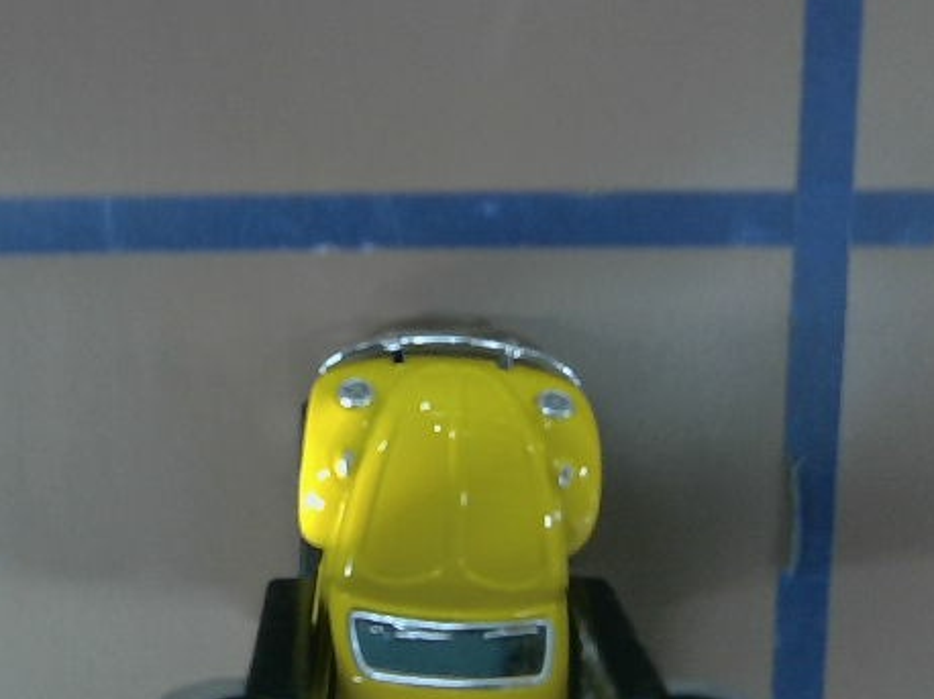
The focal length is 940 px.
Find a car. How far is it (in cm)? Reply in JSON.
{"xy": [449, 475], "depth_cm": 14.1}
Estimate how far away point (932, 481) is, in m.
0.176
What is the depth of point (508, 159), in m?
0.165
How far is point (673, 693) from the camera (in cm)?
11.6
